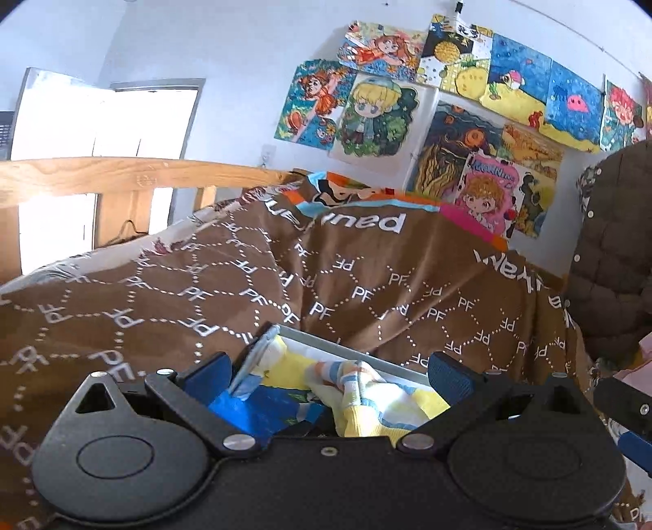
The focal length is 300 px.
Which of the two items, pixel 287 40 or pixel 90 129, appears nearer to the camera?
pixel 287 40

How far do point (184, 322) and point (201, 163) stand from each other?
0.414 meters

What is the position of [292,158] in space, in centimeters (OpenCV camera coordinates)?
(-14.6, -48.1, 112.3)

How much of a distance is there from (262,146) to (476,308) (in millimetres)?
1026

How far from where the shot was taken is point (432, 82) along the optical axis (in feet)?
2.929

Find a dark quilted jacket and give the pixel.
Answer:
[611, 253]

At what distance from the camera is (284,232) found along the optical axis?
0.638m

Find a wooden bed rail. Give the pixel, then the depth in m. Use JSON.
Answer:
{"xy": [122, 175], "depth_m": 0.375}

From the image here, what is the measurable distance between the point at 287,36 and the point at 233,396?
1.371 metres

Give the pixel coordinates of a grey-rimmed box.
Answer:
[359,356]

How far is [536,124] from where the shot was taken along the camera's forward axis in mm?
813

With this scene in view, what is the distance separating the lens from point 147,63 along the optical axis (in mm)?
1215

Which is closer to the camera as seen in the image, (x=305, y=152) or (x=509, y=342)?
(x=509, y=342)

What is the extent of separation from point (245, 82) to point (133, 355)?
4.296 feet

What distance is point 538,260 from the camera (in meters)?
0.939

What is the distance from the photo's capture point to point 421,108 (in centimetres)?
93.8

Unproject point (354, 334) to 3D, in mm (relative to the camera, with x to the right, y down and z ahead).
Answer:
(34, 75, 431)

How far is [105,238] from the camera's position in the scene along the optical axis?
0.391 metres

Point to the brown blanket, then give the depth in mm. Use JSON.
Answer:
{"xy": [228, 281], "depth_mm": 382}

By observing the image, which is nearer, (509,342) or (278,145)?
(509,342)

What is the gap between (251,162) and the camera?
117.8 centimetres
